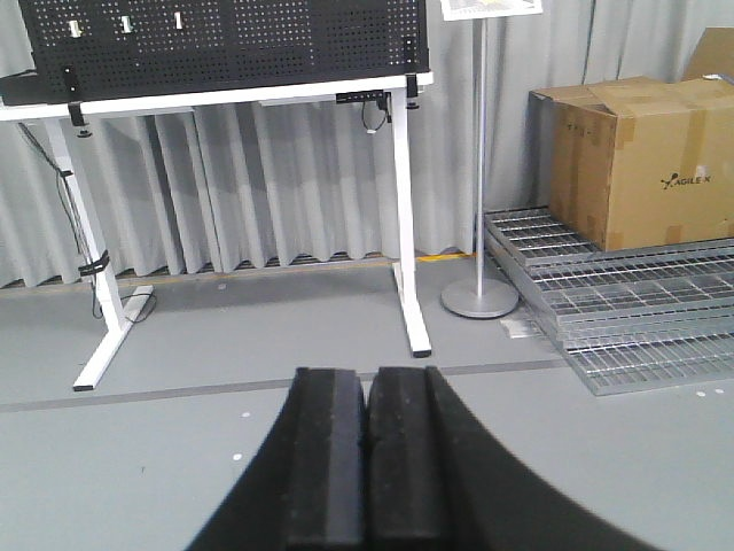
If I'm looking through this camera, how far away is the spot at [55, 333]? 2.09 metres, roughly.
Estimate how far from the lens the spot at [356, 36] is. Approximately 1.46 metres.
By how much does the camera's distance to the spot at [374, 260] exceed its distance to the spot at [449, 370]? Roughly 0.72 metres.
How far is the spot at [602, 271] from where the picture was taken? Approximately 1.90 metres.
